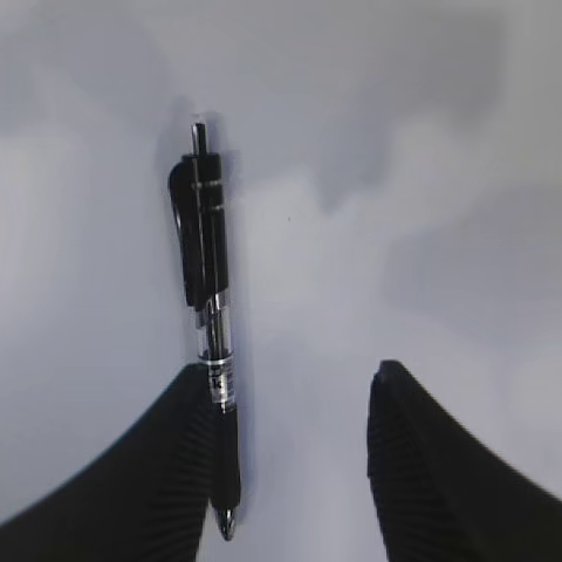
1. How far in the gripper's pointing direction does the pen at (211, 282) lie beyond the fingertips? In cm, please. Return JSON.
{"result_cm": 6}
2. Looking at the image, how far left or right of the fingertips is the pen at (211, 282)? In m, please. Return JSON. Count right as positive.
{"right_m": -0.02}
